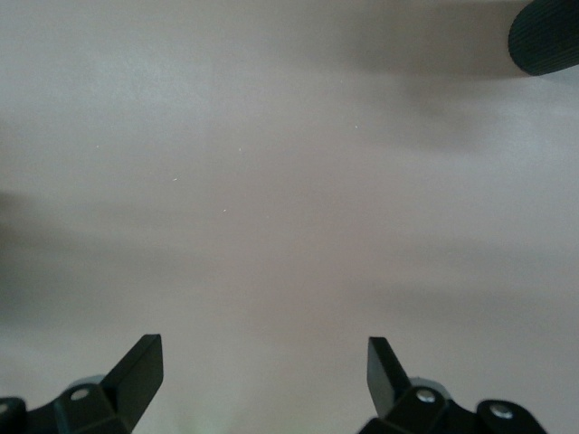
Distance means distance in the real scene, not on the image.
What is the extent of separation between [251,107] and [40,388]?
0.63 m

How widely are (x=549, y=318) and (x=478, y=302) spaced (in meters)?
0.11

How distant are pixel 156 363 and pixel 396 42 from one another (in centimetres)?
49.4

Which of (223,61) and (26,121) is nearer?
(223,61)

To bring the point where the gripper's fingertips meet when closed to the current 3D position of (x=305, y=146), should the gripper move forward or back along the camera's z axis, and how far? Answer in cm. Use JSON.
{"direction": "forward", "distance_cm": 35.2}

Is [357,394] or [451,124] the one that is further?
[357,394]

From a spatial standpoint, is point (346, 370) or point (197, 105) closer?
point (197, 105)

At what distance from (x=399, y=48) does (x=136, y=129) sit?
40.1 centimetres

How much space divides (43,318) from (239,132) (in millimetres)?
474

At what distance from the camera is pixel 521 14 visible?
0.44 meters

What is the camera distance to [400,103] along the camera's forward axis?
0.49 meters

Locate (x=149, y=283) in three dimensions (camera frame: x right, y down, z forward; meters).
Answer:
(-0.235, 0.108, 0.577)

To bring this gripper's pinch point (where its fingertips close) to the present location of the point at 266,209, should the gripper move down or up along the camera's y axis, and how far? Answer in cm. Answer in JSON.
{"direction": "up", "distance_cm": 7.4}

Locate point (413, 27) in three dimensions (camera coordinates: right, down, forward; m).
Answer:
(0.167, -0.261, 0.473)

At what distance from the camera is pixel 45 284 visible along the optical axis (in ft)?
1.94

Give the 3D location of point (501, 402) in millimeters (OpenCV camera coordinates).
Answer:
(60, 53, 99)

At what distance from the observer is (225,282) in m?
0.57

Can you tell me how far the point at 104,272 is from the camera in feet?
1.90

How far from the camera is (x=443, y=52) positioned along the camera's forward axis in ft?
1.56

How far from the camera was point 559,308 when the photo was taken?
1.749 feet

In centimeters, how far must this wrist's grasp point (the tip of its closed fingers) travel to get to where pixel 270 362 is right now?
46.3

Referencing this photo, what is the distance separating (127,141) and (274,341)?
1.295ft

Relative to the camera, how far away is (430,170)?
0.51 m

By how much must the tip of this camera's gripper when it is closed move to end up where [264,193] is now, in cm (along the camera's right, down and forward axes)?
(-3.0, -9.7, 37.0)

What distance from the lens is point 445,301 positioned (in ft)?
1.79
